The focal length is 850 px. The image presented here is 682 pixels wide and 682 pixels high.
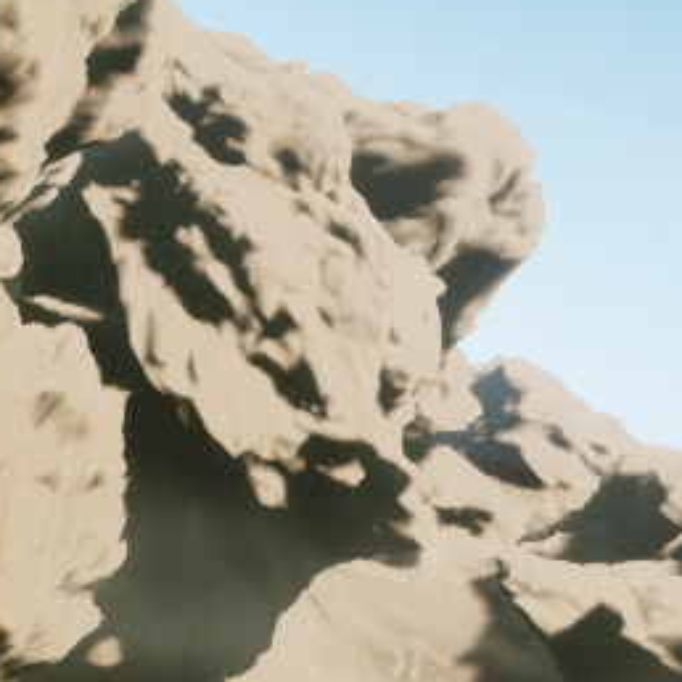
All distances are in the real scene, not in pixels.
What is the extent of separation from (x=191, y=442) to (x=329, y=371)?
969 centimetres

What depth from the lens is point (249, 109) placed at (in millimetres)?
66532

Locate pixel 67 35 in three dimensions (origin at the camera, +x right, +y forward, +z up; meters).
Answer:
(-11.54, 37.75, 12.87)

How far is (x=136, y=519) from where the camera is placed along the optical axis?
47.7 m

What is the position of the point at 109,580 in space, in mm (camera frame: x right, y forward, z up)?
(-12565, 46456, -13211)

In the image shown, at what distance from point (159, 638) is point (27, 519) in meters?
11.9

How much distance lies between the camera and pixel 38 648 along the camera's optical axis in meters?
41.1

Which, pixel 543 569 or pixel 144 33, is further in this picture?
pixel 543 569

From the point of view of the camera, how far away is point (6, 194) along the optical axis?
37.7 meters

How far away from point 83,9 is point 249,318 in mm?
21620

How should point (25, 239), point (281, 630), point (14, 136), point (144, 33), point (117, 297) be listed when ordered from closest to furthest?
point (14, 136) < point (144, 33) < point (117, 297) < point (25, 239) < point (281, 630)

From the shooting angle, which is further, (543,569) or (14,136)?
(543,569)

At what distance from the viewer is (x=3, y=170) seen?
120 ft

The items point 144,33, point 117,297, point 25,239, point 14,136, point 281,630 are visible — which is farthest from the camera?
point 281,630

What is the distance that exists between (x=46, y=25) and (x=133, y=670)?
31680 millimetres

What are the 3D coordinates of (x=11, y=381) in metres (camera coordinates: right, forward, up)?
(-13.65, 36.22, -1.83)

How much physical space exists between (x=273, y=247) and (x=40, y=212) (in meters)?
16.7

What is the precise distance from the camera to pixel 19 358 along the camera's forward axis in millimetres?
45405

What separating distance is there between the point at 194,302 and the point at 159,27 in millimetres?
16521

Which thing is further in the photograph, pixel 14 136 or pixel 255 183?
pixel 255 183

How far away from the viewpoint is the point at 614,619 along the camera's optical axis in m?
50.3

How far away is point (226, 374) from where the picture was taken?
169 ft

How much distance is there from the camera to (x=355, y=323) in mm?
57784
